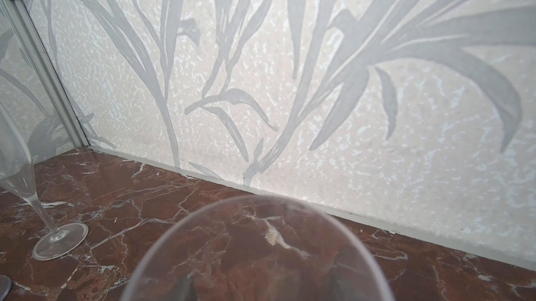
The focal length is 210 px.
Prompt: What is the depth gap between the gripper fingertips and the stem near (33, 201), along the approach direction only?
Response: 178 mm

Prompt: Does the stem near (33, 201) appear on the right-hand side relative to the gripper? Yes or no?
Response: No

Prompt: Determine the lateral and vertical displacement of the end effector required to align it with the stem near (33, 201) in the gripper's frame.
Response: Left 309 mm, then down 76 mm

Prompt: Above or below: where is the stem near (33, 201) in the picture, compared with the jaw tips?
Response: Above

